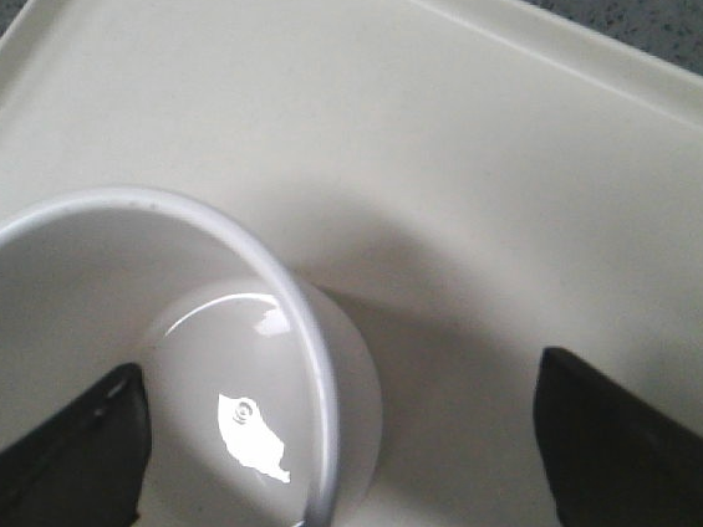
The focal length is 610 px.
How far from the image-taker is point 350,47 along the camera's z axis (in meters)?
0.210

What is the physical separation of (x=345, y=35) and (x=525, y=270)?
101 millimetres

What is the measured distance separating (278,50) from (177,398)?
0.124 meters

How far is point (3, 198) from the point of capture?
0.226m

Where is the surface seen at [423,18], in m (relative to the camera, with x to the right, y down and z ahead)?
(0.025, -0.084, 0.206)

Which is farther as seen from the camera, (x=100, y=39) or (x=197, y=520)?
(x=100, y=39)

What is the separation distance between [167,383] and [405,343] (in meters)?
0.078

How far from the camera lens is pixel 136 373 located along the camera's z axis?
10.8 cm

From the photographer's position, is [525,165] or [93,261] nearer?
[93,261]

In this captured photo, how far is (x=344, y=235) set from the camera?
199 mm

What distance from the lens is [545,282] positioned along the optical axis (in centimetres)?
18.5

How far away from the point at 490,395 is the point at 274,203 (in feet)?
0.301

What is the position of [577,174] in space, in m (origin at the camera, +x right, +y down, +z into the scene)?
(0.069, -0.027, 0.188)

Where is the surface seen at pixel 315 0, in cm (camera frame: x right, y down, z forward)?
(-1.3, -9.4, 21.6)

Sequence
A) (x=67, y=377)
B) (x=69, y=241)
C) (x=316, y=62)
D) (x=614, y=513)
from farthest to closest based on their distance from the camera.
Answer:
1. (x=316, y=62)
2. (x=67, y=377)
3. (x=69, y=241)
4. (x=614, y=513)

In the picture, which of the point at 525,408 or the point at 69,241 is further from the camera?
the point at 525,408

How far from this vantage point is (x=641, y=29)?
0.193m

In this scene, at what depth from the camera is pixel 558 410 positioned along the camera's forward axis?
107mm

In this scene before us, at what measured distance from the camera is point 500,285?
187mm

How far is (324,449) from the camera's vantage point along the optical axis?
0.312 feet

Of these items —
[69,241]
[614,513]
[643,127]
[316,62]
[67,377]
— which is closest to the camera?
[614,513]

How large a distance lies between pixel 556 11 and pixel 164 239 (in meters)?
0.147

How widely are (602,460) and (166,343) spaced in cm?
14.8
